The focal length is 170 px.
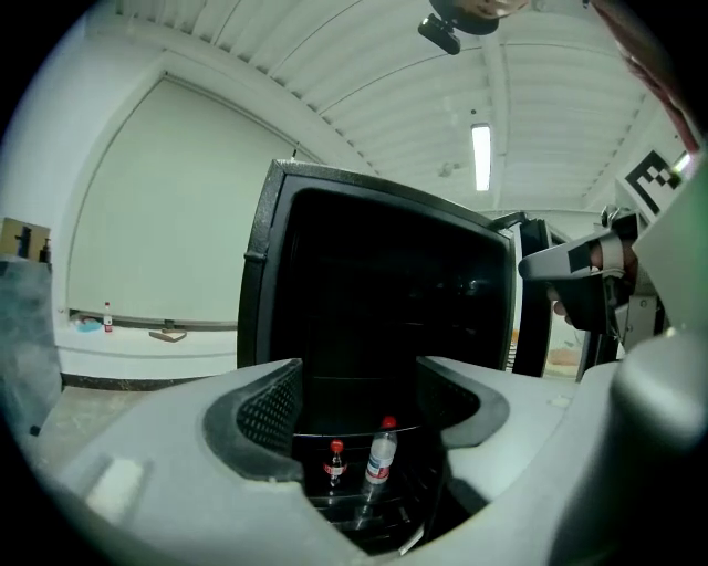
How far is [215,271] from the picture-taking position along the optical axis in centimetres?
118.4

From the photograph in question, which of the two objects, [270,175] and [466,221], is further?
[466,221]

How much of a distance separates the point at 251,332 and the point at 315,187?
15.7 cm

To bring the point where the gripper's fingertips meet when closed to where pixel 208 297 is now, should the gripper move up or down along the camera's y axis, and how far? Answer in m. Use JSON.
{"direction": "down", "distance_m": 0.103}

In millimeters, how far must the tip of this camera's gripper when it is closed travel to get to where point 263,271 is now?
116

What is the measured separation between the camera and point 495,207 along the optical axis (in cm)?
230.0

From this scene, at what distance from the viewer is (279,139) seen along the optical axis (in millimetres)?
1436

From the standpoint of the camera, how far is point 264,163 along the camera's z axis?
1.38 meters

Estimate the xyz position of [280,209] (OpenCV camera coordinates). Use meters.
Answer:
(-0.074, -0.069, 0.149)

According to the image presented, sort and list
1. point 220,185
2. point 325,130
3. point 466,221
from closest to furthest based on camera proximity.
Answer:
1. point 466,221
2. point 220,185
3. point 325,130

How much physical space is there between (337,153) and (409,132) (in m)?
0.93

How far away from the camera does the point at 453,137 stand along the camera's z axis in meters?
1.47

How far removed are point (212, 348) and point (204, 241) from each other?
0.88 meters

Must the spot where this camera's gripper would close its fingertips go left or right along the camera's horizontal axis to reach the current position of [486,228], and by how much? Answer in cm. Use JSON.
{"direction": "right", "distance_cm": 18.6}

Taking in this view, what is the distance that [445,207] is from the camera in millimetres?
191

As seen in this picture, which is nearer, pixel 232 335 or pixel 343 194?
pixel 343 194

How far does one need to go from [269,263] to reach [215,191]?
1.64 meters

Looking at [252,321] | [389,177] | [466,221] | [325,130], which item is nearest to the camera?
[252,321]

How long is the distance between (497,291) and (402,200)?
8.43 inches

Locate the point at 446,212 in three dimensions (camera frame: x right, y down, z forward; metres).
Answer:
(0.117, -0.086, 0.191)

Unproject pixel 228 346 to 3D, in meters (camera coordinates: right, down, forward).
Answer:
(-1.072, 0.565, 1.149)

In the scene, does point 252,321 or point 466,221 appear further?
point 466,221

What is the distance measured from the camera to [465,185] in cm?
225.5

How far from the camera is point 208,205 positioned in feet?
3.46

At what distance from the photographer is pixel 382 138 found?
174.9cm

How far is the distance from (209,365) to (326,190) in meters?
1.58

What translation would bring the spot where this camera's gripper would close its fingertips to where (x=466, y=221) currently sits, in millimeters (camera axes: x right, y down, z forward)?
(143, -133, 88)
